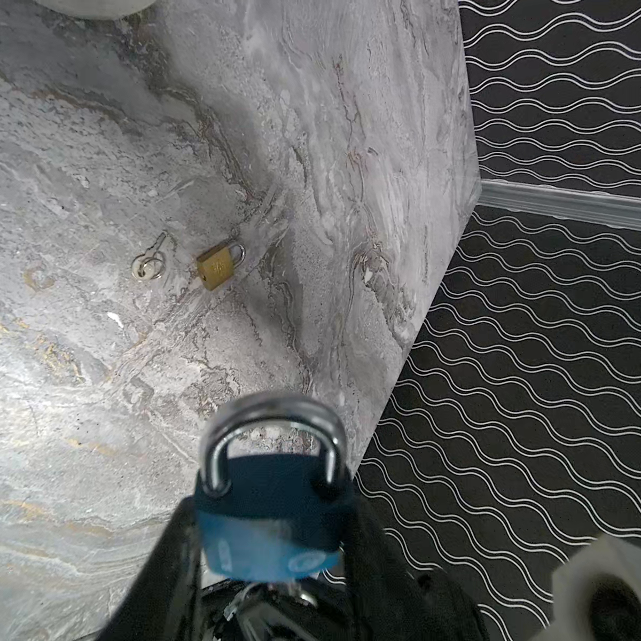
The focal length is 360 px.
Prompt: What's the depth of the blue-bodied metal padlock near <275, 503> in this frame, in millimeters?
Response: Roughly 81 millimeters.

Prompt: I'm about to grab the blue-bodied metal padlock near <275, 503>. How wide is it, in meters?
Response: Roughly 0.036 meters.

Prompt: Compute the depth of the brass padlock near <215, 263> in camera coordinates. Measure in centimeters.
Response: Roughly 26.6 centimeters.

